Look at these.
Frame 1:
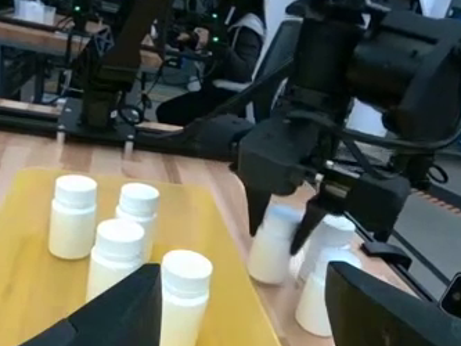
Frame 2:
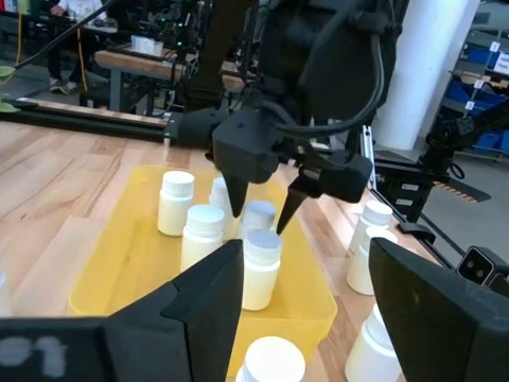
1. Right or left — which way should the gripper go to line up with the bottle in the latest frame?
Left
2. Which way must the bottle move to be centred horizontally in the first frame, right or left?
Right
